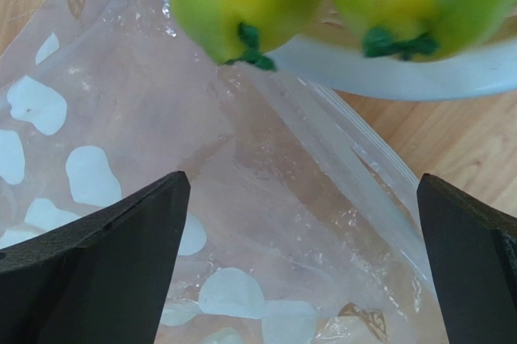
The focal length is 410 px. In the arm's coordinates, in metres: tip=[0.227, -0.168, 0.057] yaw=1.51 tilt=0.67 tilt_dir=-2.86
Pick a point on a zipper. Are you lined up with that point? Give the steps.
Zipper: at (362, 170)
Going straight down, the gripper lands at: (330, 149)
Gap right in the image ≈ 0.016 m
Gap up in the image ≈ -0.008 m
Image right, in the arm's axes = (cos(yaw), sin(yaw)) = (cos(1.51), sin(1.51)) = (0.061, 0.998)
Image up, in the arm's axes = (-sin(yaw), cos(yaw)) = (-0.998, 0.061)
Move = gap right * image right + gap up * image up = 0.016 * (0.061, 0.998) + (-0.008) * (-0.998, 0.061) = (0.009, 0.015) m
Target = tip + move = (0.227, -0.168) + (0.009, 0.015) = (0.236, -0.153) m
Distance to move = sqrt(0.009^2 + 0.015^2) = 0.017 m
Lined up (within 0.02 m)? 0.017 < 0.02, so yes
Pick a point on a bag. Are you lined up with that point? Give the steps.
Bag: at (122, 168)
Going straight down, the gripper lands at: (330, 149)
Gap right in the image ≈ -0.109 m
Gap up in the image ≈ -0.017 m
Image right, in the arm's axes = (cos(yaw), sin(yaw)) = (cos(1.51), sin(1.51)) = (0.061, 0.998)
Image up, in the arm's axes = (-sin(yaw), cos(yaw)) = (-0.998, 0.061)
Move = gap right * image right + gap up * image up = -0.109 * (0.061, 0.998) + (-0.017) * (-0.998, 0.061) = (0.010, -0.110) m
Target = tip + move = (0.227, -0.168) + (0.010, -0.110) = (0.237, -0.278) m
Distance to move = sqrt(0.010^2 + (-0.110)^2) = 0.110 m
Lined up (within 0.02 m)? 0.110 >= 0.02, so no
